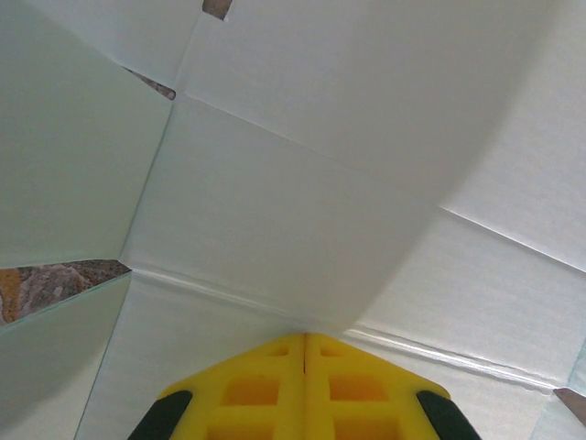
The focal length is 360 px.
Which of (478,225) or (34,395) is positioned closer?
(34,395)

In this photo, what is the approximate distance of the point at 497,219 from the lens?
10.5 centimetres

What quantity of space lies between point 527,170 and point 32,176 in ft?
0.409

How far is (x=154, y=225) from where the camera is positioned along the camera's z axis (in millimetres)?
80

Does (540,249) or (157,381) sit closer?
(157,381)

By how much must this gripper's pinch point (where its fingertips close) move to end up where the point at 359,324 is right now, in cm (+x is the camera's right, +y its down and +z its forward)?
(1.6, -0.6, 0.6)

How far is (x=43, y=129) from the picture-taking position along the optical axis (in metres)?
0.070

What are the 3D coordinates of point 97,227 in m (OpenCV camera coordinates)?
(-0.043, 0.002, 0.077)

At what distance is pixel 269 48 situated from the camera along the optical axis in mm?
80

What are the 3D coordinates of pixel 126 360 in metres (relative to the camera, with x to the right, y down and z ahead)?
(-0.040, 0.033, 0.084)

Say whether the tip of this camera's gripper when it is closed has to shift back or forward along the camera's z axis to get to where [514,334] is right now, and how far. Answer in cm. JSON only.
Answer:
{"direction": "forward", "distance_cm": 2.1}

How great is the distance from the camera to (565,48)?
101 mm

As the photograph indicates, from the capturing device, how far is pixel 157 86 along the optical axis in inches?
2.98

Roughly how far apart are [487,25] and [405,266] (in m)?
0.067

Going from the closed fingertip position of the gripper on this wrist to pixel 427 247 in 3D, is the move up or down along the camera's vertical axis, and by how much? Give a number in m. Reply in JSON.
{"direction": "up", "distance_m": 0.028}

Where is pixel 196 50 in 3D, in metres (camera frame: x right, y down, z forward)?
(-0.022, -0.036, 0.077)

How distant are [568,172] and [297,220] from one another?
3.39 inches

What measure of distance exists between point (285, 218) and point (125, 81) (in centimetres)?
4.5

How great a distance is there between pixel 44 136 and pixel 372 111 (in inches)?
2.82

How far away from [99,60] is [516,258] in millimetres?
121

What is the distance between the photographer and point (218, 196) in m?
0.083

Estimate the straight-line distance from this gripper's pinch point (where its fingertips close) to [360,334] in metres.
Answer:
0.018

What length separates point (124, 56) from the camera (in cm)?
7.3

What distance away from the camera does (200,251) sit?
0.084 m

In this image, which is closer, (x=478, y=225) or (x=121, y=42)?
(x=121, y=42)

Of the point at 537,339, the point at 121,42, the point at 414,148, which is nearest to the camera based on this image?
the point at 121,42

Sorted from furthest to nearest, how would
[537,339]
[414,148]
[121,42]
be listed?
[537,339]
[414,148]
[121,42]
